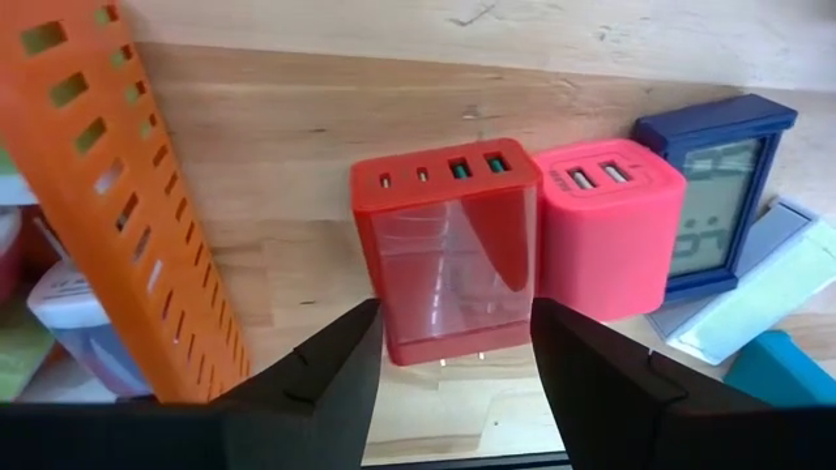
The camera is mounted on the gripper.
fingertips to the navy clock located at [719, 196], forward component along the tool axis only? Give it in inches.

0.8

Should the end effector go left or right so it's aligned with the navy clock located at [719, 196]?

right

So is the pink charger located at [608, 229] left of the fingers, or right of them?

right

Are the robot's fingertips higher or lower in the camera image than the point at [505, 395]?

higher

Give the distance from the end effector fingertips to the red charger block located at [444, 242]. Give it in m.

0.021

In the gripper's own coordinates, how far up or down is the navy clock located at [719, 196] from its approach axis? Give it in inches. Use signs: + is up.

1.0

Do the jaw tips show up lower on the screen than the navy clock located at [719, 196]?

yes

